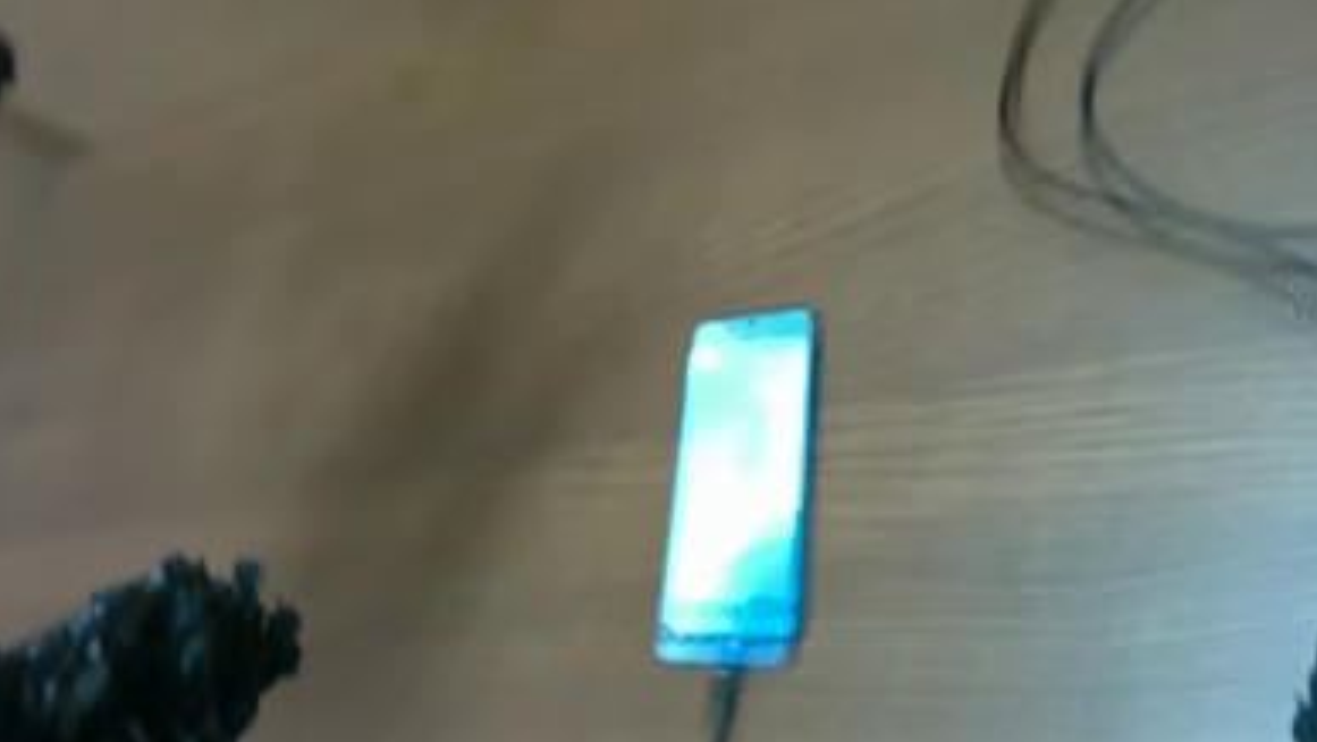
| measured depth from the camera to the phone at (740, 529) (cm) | 53 |
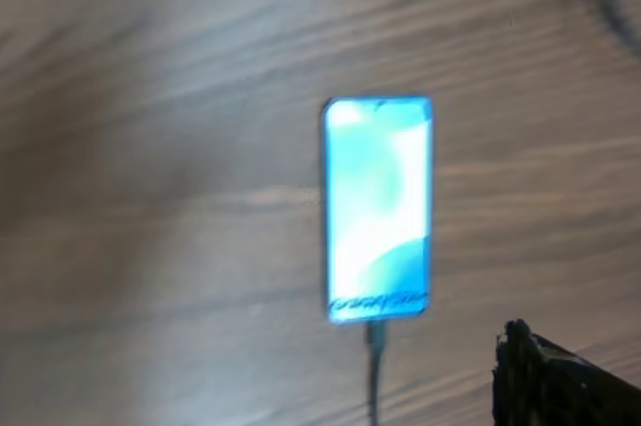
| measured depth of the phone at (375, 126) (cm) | 36 |
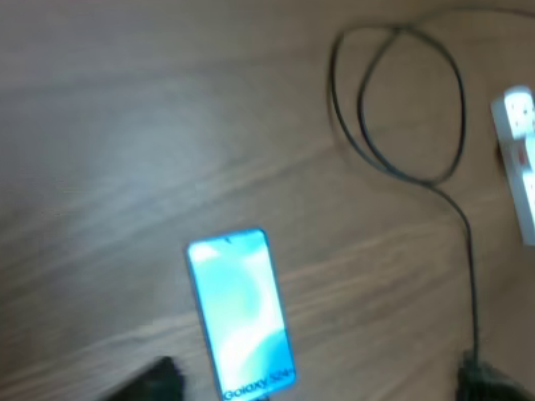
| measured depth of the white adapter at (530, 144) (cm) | 53 |
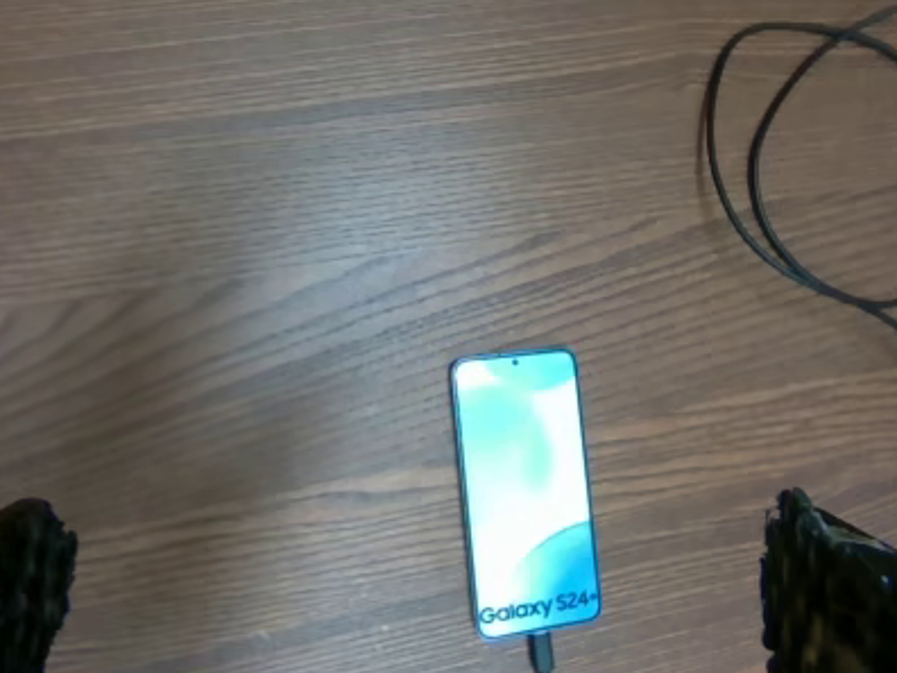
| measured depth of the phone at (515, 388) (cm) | 42 |
